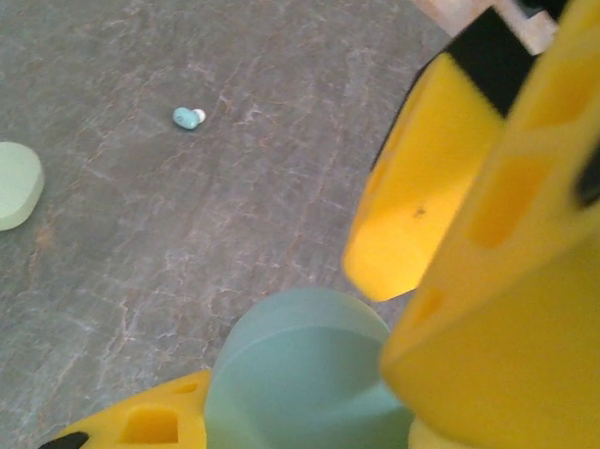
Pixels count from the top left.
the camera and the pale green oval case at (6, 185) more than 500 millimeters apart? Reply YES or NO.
NO
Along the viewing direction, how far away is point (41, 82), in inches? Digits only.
13
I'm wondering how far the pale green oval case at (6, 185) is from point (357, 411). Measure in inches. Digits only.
11
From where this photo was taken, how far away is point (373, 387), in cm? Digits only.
7
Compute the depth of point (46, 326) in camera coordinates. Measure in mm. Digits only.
256
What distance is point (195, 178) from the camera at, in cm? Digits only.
34
